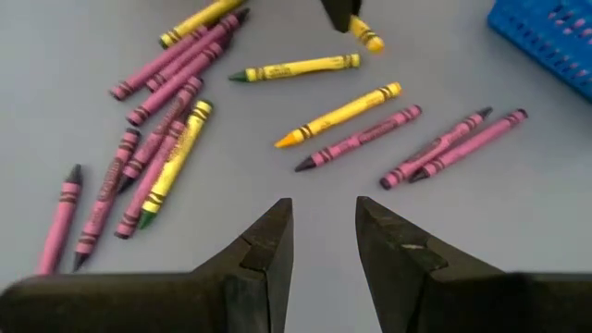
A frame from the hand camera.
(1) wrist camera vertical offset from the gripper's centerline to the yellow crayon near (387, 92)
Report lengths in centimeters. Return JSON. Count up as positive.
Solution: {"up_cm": 3.1}
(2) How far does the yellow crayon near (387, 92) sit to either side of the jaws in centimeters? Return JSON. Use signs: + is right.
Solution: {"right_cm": 5.1}
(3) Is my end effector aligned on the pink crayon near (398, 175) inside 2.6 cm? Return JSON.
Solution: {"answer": false}
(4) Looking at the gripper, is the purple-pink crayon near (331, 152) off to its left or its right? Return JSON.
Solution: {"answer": "right"}
